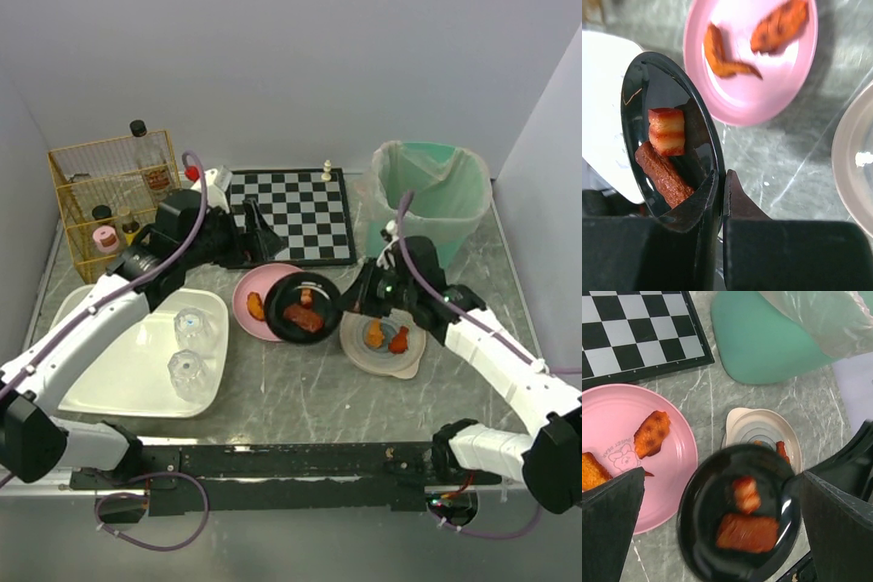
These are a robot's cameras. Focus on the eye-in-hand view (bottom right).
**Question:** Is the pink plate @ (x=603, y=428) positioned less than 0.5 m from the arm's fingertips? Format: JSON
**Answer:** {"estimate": true}

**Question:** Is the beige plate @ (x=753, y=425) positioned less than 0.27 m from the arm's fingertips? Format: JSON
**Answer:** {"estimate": false}

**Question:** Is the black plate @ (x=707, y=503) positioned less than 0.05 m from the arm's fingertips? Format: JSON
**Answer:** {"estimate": false}

